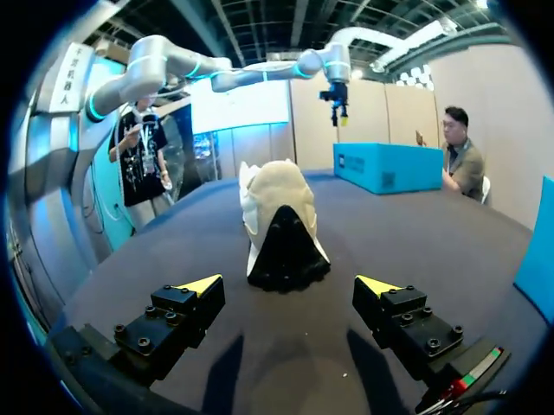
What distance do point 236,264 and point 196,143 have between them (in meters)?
2.33

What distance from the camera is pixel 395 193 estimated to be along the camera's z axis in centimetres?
45.6

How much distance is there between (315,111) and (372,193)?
1.86m

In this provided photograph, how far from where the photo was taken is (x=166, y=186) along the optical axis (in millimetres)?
1170

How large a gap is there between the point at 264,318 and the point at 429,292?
0.17 metres

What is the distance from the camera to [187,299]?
0.232 feet

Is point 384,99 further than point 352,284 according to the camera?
Yes

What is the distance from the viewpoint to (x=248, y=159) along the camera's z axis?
211.4 cm

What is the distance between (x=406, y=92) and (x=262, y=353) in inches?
121.61

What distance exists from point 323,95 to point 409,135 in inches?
90.30

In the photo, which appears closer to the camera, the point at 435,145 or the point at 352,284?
the point at 352,284

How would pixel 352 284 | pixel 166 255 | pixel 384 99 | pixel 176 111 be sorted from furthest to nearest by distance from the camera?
1. pixel 384 99
2. pixel 176 111
3. pixel 166 255
4. pixel 352 284

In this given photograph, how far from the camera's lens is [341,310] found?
5.58 inches

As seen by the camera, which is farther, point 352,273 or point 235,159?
point 235,159

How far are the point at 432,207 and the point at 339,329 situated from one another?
1.265 feet

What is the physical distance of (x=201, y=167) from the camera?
211.9 cm

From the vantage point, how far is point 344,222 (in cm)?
31.4

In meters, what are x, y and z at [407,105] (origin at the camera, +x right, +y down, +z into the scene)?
(1.730, -1.580, 1.908)

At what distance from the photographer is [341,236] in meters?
0.27

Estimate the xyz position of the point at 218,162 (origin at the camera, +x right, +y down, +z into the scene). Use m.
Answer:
(-0.924, -0.651, 2.198)

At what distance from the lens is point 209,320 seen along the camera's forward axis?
91mm

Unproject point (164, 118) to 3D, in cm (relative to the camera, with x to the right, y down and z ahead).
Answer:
(-172.6, -130.7, 182.1)

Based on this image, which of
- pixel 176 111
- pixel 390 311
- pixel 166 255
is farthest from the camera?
pixel 176 111
